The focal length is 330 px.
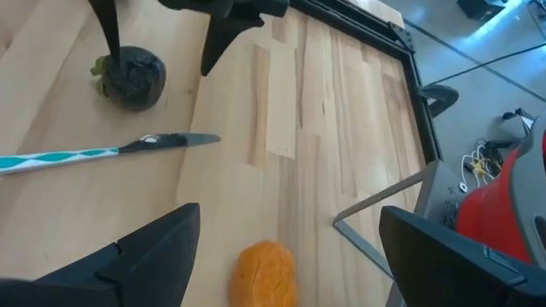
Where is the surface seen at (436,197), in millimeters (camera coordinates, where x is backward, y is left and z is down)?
(-253, -127, 34)

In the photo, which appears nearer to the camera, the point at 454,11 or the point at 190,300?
the point at 190,300

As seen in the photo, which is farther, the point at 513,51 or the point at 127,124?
the point at 513,51

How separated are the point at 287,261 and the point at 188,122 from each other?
0.18m

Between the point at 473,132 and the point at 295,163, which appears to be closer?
the point at 295,163

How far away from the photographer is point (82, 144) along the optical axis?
0.30 metres

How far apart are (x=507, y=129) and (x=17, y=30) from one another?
3.35 meters

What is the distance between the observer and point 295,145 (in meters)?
0.42

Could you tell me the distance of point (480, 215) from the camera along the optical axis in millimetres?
211

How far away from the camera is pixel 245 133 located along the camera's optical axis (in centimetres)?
39.2

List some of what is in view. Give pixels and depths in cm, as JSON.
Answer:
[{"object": "orange fruit", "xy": [264, 278], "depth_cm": 26.9}]

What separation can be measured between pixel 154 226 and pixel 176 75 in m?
0.33

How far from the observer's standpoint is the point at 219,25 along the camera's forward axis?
28.2 cm

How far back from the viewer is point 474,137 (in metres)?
2.52

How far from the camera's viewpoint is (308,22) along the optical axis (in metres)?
0.57

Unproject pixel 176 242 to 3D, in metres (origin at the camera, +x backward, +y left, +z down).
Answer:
(-0.083, 0.025, 0.023)

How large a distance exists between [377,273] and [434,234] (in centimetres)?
34.1

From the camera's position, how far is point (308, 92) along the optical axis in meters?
0.48
